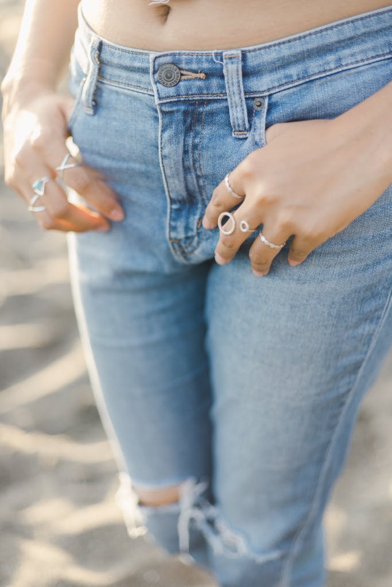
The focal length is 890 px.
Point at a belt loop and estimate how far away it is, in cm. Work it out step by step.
Position in the image: (235, 92)
Edges: (230, 50), (241, 138)
Size in pixels = sqrt((241 - 230)^2 + (138 - 50)^2) = 89 px
Real size ≈ 5.3 cm
Distance = focal length * real size / size in pixels = 890 * 5.3 / 89 = 53.0 cm
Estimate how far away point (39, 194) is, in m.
0.616
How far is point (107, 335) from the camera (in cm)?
69.7
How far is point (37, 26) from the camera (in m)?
0.648
